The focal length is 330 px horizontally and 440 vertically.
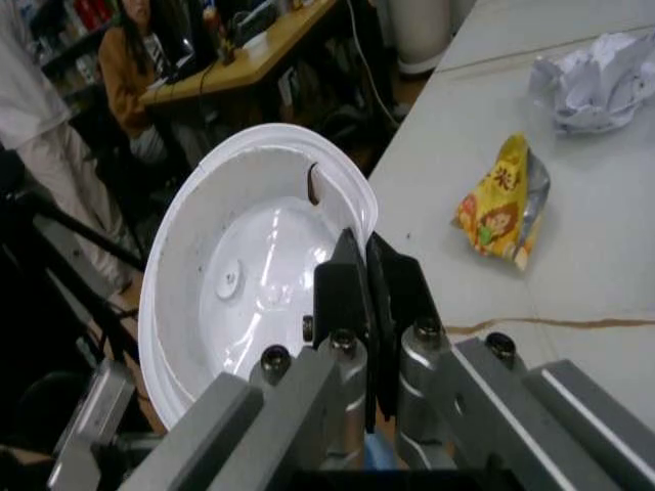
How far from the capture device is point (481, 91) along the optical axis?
1.596ft

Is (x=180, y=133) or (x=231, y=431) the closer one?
(x=231, y=431)

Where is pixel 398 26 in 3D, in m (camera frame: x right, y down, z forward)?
(0.495, -1.121, 2.253)

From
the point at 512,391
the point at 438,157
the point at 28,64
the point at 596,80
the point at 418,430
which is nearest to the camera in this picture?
the point at 512,391

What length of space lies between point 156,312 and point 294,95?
2.952 meters

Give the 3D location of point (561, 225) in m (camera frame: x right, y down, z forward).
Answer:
(0.217, -0.014, 0.303)

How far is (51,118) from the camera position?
180.0cm

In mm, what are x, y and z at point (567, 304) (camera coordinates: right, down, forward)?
(191, 35, 260)

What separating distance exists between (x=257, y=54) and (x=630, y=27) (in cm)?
113.6

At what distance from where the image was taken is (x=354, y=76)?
2.232 meters

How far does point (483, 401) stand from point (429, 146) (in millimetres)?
422

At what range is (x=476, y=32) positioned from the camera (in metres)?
0.609

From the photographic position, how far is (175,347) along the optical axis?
0.161 metres

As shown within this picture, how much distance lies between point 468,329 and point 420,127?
0.932ft

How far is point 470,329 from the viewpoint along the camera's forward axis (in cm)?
27.9

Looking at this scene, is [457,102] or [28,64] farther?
[28,64]

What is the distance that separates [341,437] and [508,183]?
0.989 ft

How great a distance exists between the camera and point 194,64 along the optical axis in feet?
5.131

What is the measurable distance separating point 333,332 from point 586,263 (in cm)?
28.1

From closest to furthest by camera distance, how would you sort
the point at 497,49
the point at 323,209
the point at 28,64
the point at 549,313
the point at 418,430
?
the point at 418,430 → the point at 323,209 → the point at 549,313 → the point at 497,49 → the point at 28,64

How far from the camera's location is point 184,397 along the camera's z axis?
14.9cm

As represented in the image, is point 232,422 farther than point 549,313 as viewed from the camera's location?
No

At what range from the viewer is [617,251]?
10.61 inches
